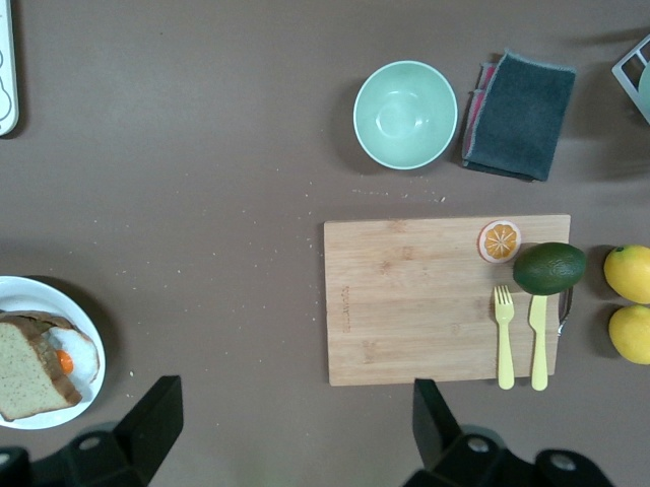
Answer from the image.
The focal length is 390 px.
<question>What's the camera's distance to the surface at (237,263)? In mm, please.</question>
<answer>Depth: 533 mm.</answer>
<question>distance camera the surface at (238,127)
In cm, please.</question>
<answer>It's roughly 50 cm from the lens.</answer>
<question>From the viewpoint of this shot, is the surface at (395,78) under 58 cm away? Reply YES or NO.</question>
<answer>YES</answer>
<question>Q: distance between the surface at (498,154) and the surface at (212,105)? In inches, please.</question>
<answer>I'd say 14 in.</answer>
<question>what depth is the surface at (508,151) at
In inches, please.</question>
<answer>Around 19 in.</answer>
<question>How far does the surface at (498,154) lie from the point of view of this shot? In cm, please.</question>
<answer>That's 48 cm.</answer>
